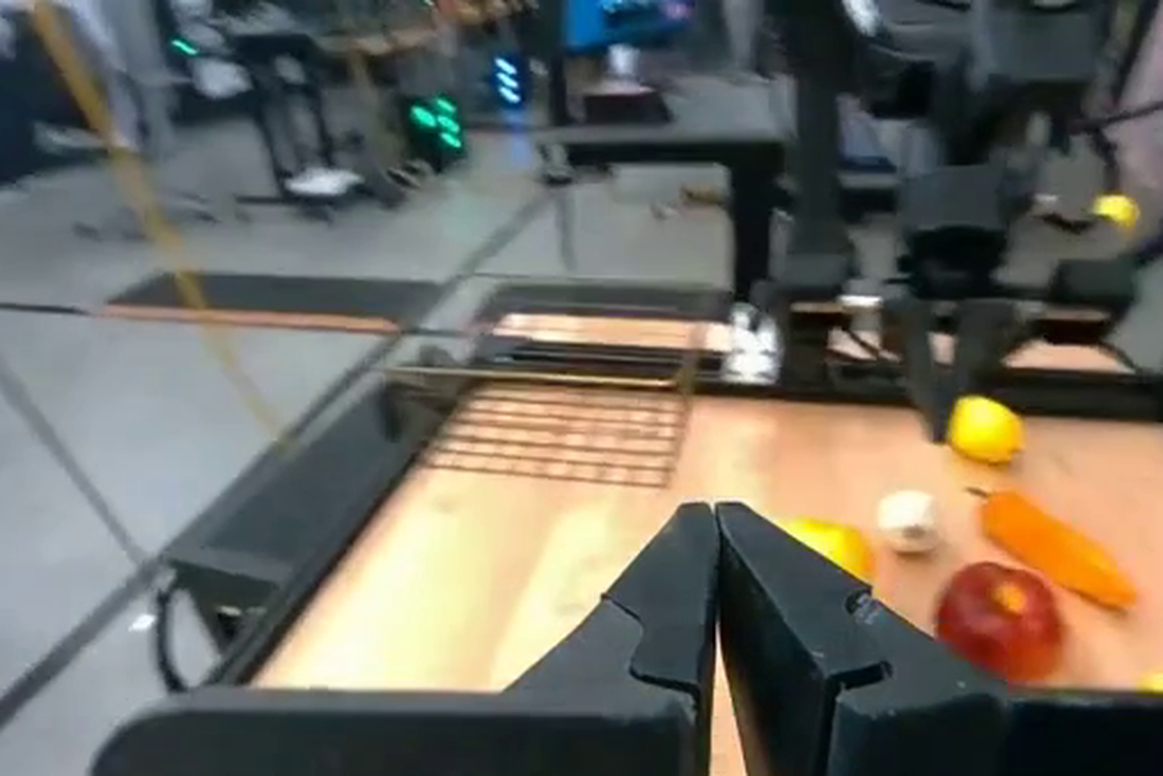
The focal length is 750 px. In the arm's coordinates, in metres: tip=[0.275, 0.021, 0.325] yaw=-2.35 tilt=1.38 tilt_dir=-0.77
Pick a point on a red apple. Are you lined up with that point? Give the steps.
Red apple: pixel (998, 621)
Spot straight below the gripper: below the picture
Error right in the picture: about 0.182 m
Error up in the picture: about 0.224 m
Picture right, in the arm's axes = (cos(yaw), sin(yaw)) = (cos(-2.35), sin(-2.35)) = (-0.703, -0.711)
Picture up, in the arm's axes = (-sin(yaw), cos(yaw)) = (0.711, -0.703)
Move = error right * picture right + error up * picture up = 0.182 * (-0.703, -0.711) + 0.224 * (0.711, -0.703) = (0.031, -0.287) m
Goal = tip + move = (0.275, 0.021) + (0.031, -0.287) = (0.306, -0.266) m
Length of the move = sqrt(0.031^2 + (-0.287)^2) = 0.289 m
Lined up (within 0.02 m)? 0.289 >= 0.02, so no
